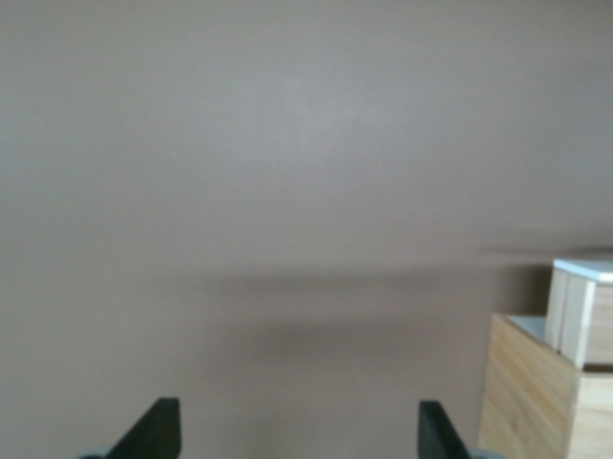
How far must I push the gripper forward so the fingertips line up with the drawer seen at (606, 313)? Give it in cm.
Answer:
Looks like 26.7 cm.
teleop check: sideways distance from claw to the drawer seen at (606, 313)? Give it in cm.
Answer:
It's 31.0 cm to the right.
